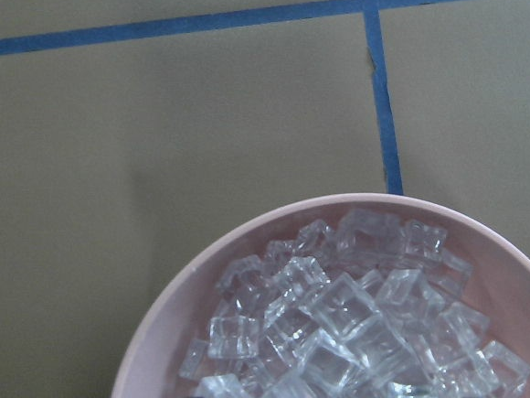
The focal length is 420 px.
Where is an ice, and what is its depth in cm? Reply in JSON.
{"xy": [232, 334], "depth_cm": 20.6}
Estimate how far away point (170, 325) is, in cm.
18.8
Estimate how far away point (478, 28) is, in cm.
27.8
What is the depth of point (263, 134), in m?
0.269
